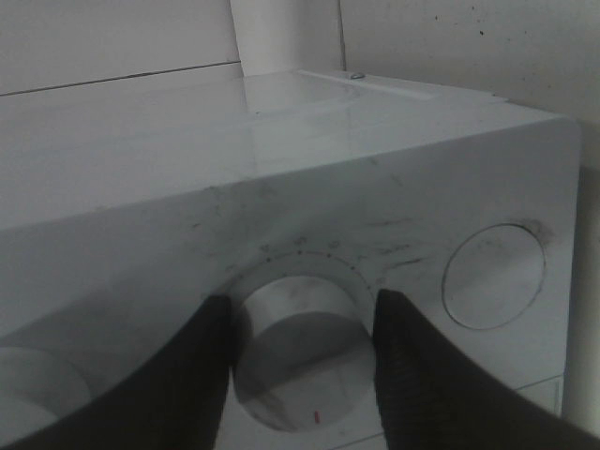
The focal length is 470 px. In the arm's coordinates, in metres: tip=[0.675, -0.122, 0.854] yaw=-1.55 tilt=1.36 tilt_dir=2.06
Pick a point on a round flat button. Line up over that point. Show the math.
Round flat button: pixel (492, 276)
Spot straight below the gripper: (300, 328)
Error right in the image ~ -0.008 m (as if seen from straight overhead; perspective puts the point's pixel right of the landing spot)
Error up in the image ~ -0.009 m (as if seen from straight overhead; perspective puts the point's pixel above the landing spot)
Image right, in the arm's axes = (cos(yaw), sin(yaw)) = (cos(-1.55), sin(-1.55)) = (0.021, -1.000)
Image up, in the arm's axes = (-sin(yaw), cos(yaw)) = (1.000, 0.021)
Move = error right * image right + error up * image up = -0.008 * (0.021, -1.000) + (-0.009) * (1.000, 0.021) = (-0.009, 0.008) m
New position = tip + move = (0.675, -0.122) + (-0.009, 0.008) = (0.666, -0.114) m
Length of the move = sqrt((-0.009)**2 + 0.008**2) = 0.012 m
Lined up to begin with (within 0.02 m)? 0.012 < 0.02, so yes
